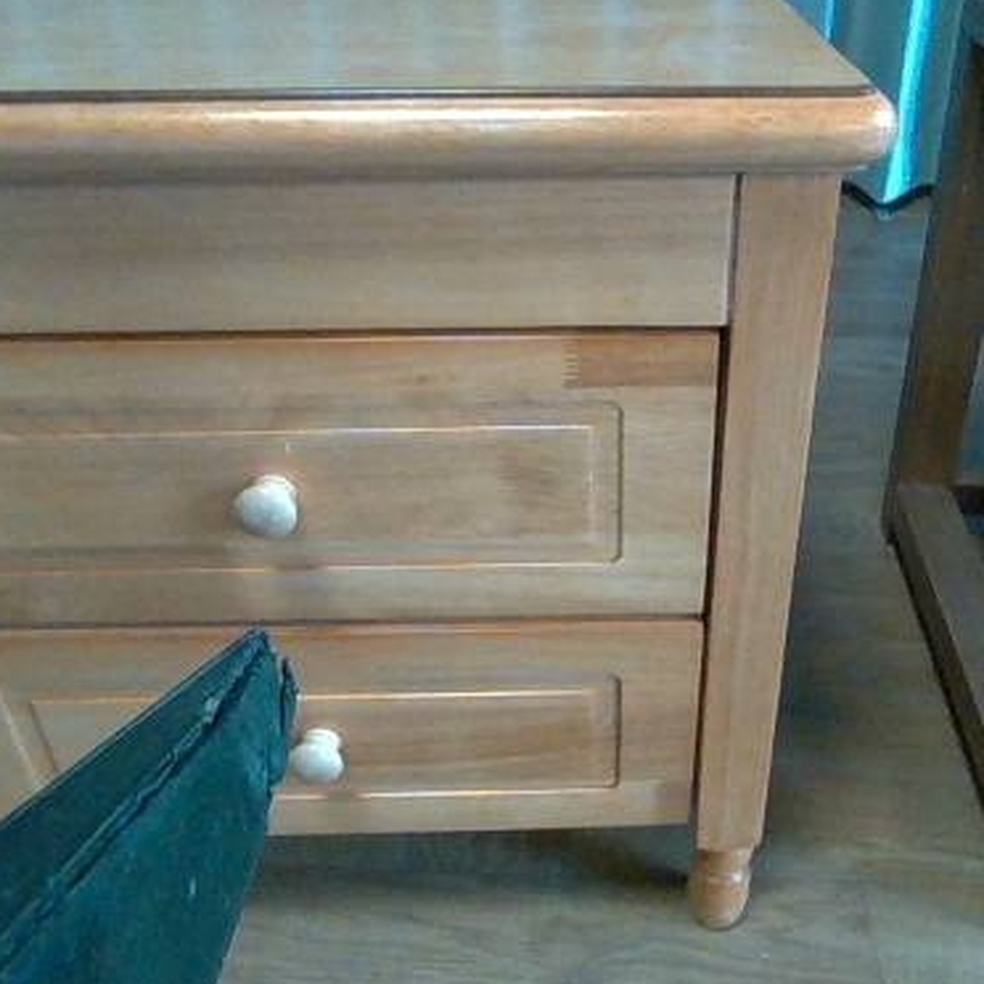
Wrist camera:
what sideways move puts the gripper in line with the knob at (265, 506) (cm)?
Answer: Left 14.5cm.
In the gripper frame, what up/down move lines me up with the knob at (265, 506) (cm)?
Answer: Down 17.2cm.
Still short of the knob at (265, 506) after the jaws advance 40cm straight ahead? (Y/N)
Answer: N.
